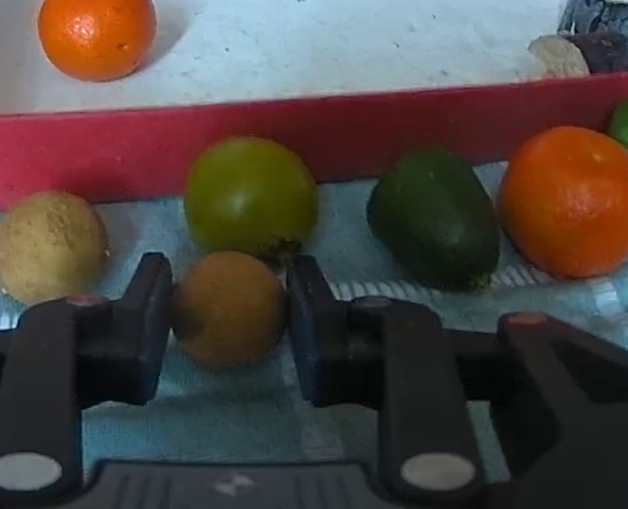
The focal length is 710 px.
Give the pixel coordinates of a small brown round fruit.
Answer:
[228,314]

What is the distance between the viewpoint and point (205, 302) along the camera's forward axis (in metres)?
0.14

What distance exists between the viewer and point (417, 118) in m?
0.20

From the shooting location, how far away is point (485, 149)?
21.9 centimetres

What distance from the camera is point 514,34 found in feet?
1.01

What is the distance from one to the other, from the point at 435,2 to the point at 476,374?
26.9 cm

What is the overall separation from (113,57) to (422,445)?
201mm

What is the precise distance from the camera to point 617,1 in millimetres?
277

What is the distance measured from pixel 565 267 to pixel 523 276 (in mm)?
13

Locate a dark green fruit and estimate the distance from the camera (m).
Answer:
(434, 219), 0.176 m

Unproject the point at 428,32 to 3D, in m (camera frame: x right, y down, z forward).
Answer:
(0.052, -0.097, 0.301)

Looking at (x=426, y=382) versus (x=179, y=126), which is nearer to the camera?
(x=426, y=382)

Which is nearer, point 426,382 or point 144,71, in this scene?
point 426,382

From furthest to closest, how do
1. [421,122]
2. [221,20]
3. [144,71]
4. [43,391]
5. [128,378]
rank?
[221,20]
[144,71]
[421,122]
[128,378]
[43,391]

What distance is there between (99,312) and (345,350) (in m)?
0.04

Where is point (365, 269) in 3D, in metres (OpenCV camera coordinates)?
(0.014, 0.004, 0.190)

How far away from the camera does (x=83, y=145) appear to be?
0.18m

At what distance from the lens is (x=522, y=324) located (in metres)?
0.10

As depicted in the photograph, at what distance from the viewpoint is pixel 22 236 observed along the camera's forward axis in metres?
0.16

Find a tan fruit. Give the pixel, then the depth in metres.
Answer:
(50, 243), 0.158 metres

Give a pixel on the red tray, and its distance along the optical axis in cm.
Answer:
(347, 151), 20.6 cm
